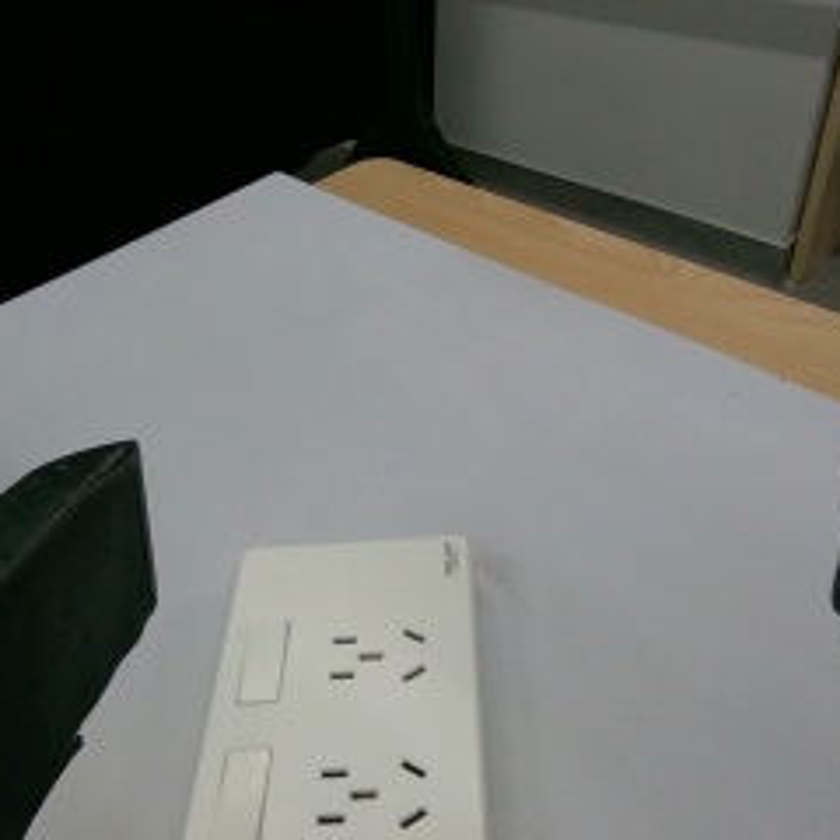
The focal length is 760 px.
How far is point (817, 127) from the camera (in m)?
1.297
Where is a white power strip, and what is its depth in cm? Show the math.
Pixel: (341, 757)
Endpoints: (215, 687), (477, 687)
Apparent size = 477 - 215 = 262 px
Physical size ≈ 8.4 cm
Distance = focal length × physical size / apparent size = 760 × 8.4 / 262 = 24.4 cm
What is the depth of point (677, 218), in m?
1.547
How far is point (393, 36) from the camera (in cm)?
145.4
